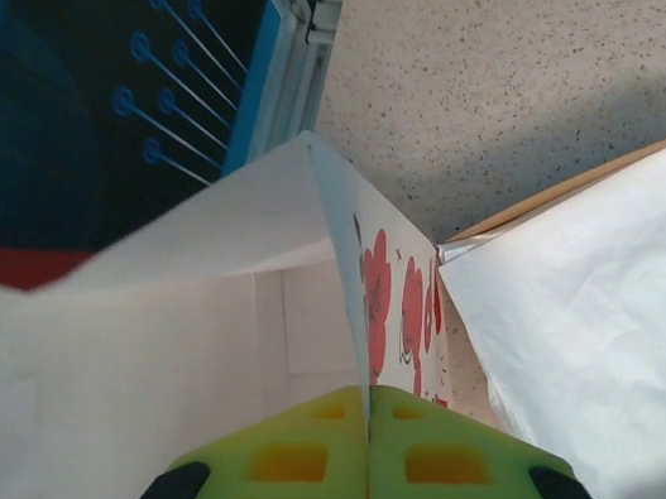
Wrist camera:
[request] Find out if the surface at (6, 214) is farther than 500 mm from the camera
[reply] Nope
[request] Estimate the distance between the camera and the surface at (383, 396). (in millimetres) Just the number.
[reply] 84
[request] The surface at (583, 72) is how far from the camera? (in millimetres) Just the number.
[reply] 371
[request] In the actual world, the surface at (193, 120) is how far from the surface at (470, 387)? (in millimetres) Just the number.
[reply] 289
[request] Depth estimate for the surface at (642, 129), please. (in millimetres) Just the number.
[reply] 355
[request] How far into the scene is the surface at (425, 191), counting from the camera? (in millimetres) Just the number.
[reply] 385
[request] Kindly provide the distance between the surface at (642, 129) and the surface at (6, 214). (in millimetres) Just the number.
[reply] 416
